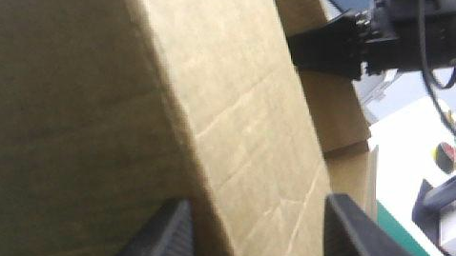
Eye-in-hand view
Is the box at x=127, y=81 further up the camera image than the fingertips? Yes.
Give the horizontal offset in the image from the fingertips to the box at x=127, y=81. Roughly 1.2 inches left.
